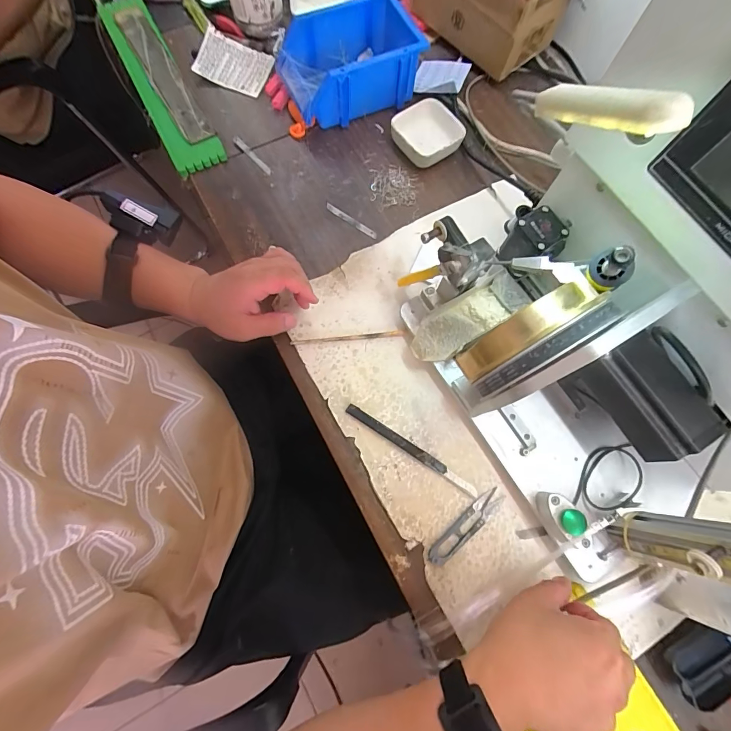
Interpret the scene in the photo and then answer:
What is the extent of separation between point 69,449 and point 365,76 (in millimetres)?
563

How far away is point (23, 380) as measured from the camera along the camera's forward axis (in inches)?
9.16

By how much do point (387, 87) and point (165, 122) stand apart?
1.032ft

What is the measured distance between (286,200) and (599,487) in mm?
512

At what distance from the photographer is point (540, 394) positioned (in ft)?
1.39

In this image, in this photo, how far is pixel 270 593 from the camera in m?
0.45

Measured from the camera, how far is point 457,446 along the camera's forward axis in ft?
1.39

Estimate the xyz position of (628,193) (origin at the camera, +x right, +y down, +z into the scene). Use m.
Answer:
(0.198, -0.130, 0.282)

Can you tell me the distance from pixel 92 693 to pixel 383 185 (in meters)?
0.67

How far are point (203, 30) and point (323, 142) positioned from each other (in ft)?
0.87

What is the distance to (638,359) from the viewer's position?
1.070 ft

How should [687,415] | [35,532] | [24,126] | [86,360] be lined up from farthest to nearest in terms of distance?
[24,126] > [687,415] > [86,360] > [35,532]

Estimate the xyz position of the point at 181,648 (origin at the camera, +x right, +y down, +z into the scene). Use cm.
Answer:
(-19.2, 29.5, 39.1)

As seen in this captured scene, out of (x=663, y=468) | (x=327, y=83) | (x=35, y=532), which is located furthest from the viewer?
(x=327, y=83)

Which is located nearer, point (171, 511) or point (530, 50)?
point (171, 511)

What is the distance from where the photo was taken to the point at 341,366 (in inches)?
17.53

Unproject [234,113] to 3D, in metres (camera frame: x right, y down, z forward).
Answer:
(-0.193, -0.370, 0.550)

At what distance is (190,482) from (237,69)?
0.58 m

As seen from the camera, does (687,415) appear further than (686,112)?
Yes

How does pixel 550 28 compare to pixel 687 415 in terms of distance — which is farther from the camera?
pixel 550 28

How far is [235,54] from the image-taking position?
0.55m

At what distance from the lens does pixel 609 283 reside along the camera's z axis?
0.892ft

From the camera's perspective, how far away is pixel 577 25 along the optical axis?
22.39 inches
